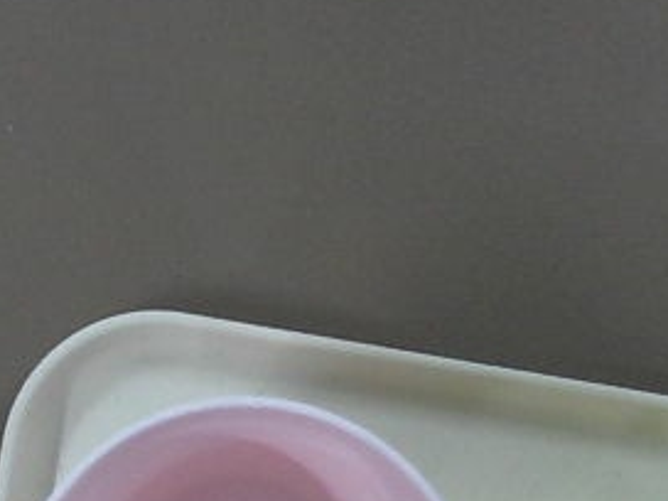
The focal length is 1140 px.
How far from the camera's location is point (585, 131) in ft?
0.94

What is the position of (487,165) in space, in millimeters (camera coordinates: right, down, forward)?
(36, -20, 281)

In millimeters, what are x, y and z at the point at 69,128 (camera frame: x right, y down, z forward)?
(-63, -29, 272)

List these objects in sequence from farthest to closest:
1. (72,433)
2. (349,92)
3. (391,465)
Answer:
(349,92)
(72,433)
(391,465)

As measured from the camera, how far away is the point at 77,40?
0.906ft

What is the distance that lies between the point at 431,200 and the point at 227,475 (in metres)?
0.08

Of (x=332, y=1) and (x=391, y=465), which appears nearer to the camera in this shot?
(x=391, y=465)

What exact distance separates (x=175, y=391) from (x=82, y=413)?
2.2cm

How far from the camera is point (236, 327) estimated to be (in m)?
0.26

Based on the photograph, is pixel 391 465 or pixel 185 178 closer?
pixel 391 465

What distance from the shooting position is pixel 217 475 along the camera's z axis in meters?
0.26

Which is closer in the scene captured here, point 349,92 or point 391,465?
point 391,465

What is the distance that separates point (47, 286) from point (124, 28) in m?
0.07

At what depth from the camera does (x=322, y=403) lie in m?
0.27

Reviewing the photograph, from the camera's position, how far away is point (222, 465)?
257 mm

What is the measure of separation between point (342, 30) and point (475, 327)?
78mm

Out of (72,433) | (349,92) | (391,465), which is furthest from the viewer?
(349,92)

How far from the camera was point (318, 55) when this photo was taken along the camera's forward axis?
28.1 cm

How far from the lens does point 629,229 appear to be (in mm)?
282

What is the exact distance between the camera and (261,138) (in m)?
0.28

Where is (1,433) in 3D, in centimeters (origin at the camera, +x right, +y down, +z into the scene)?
(-7.8, 4.2, 25.9)

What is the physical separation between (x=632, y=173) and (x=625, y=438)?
6.4cm
